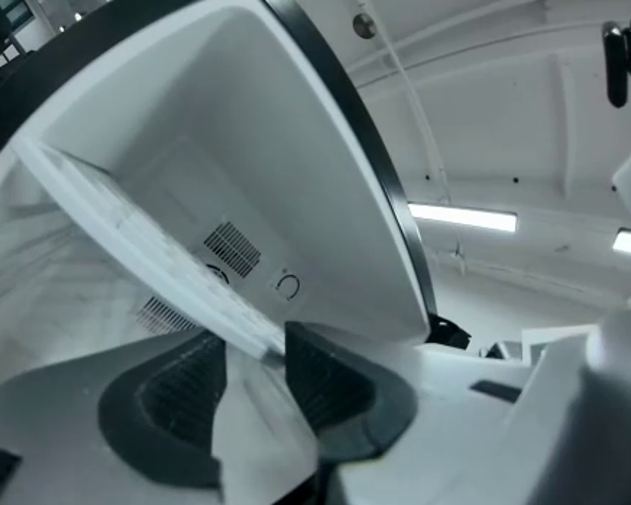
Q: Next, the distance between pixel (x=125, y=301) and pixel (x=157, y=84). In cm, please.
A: About 27.0 centimetres apart.
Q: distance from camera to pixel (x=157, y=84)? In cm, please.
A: Depth: 6.7 centimetres.
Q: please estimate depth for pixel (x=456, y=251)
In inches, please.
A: Pixel (x=456, y=251) sits about 118.7 inches away.
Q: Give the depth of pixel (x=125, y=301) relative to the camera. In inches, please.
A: 8.4 inches or so.
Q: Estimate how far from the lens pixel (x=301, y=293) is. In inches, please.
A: Approximately 15.7 inches.
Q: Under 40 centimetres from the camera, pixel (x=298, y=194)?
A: Yes
